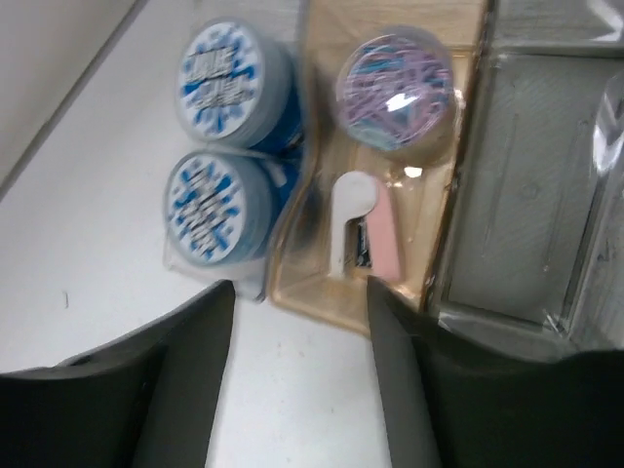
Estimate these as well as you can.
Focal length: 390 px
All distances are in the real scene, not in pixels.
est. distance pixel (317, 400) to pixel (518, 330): 0.14 meters
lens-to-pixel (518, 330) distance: 0.21 meters
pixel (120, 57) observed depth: 0.33 meters
